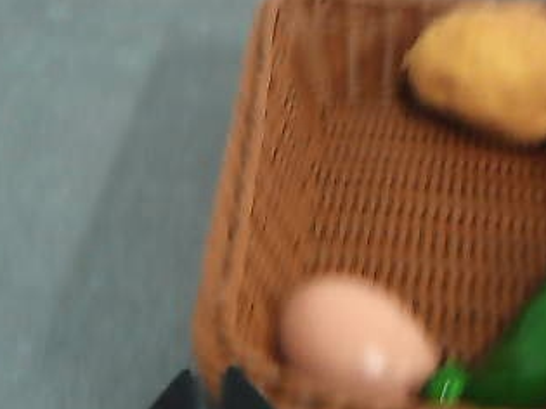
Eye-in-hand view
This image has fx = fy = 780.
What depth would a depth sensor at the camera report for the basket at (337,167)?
381 mm

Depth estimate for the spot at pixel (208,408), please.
262 mm

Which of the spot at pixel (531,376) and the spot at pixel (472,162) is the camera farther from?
the spot at pixel (472,162)

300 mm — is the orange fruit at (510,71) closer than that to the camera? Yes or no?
no

